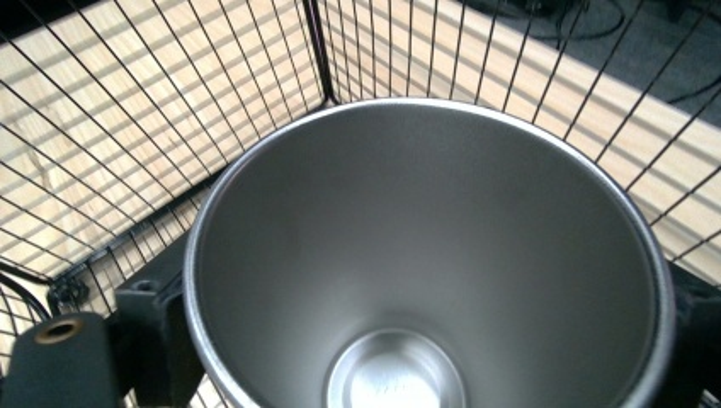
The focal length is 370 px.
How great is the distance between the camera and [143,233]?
217 mm

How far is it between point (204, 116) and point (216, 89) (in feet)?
0.094

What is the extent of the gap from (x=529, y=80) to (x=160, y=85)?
280 millimetres

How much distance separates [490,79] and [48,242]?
30.7 cm

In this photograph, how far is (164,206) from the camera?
0.732 ft

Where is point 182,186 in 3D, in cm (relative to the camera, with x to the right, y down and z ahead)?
(-11.4, -1.1, 23.7)

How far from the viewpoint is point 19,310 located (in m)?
0.201

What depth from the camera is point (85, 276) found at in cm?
20.5

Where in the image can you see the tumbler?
[417,255]

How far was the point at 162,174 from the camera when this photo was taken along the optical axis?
0.750 ft

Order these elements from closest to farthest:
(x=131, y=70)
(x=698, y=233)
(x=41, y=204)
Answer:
(x=698, y=233) → (x=41, y=204) → (x=131, y=70)

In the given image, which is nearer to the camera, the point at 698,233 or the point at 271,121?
the point at 698,233

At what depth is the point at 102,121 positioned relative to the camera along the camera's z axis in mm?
276

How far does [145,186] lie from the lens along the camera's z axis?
0.235 m

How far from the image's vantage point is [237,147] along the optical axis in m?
0.253

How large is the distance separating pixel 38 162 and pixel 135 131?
68 mm

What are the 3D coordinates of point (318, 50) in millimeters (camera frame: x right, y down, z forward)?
(-25, -92, 221)
